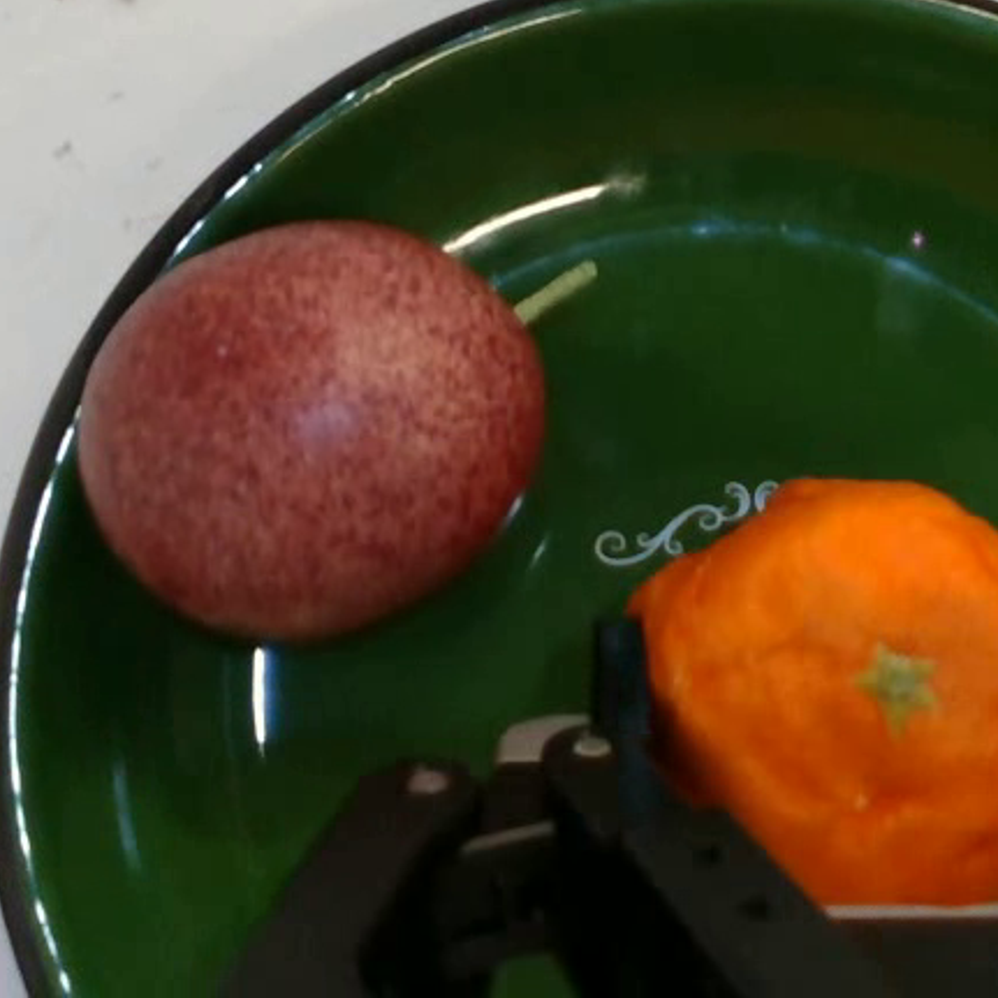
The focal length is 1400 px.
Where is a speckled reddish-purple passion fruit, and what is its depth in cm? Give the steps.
Pixel: (311, 427)
Endpoints: (145, 588), (466, 267)
Apparent size = √((466 − 145)² + (588 − 267)²) = 454 px
Actual size ≈ 6.5 cm
Depth = focal length × actual size / apparent size = 1400 × 6.5 / 454 = 20.0 cm
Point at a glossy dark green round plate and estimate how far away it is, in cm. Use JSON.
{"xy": [929, 188], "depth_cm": 25.0}
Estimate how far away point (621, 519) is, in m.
0.243
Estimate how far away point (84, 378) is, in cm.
21.6
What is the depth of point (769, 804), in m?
0.154
